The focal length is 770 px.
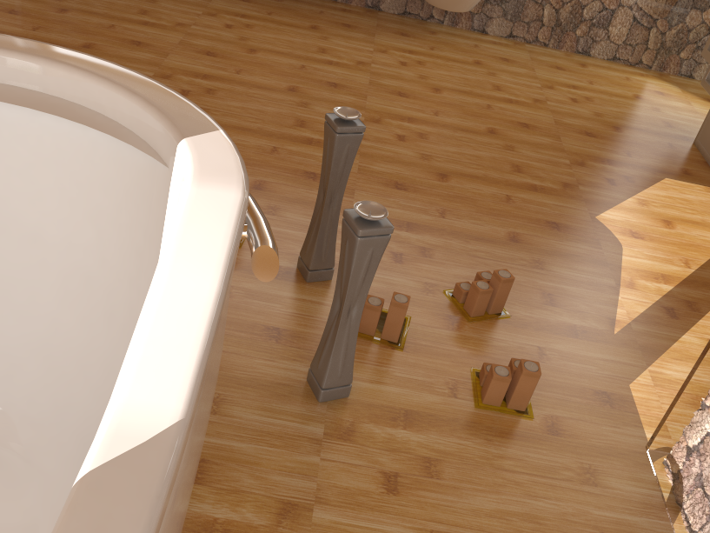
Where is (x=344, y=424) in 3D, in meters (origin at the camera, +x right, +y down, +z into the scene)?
(-0.02, 0.34, 1.67)

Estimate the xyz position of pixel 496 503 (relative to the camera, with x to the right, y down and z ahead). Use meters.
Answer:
(0.29, 0.48, 1.57)

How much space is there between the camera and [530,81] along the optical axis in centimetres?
379

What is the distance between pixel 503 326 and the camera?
2.08 metres

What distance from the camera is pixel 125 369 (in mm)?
831

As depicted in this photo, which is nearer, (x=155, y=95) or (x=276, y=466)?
(x=155, y=95)

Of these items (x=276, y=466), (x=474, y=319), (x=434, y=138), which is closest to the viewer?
(x=276, y=466)

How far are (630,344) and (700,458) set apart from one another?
0.59 m

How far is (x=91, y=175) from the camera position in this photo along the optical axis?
1291 mm

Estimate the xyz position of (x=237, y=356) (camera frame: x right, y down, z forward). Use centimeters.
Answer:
(-27, 21, 178)

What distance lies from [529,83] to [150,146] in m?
2.91

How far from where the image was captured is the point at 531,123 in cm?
332

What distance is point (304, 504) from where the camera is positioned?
4.85 feet

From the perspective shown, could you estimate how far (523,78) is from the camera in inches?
149

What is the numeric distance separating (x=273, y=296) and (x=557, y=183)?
1.38 m

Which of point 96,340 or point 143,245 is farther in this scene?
point 96,340

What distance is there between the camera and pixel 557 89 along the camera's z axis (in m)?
3.76

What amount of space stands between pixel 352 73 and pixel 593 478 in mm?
2225

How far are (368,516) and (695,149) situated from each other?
2669mm

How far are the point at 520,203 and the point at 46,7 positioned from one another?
2207mm

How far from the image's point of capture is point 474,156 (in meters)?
2.94

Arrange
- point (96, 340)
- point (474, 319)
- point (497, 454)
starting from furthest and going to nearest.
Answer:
1. point (474, 319)
2. point (497, 454)
3. point (96, 340)
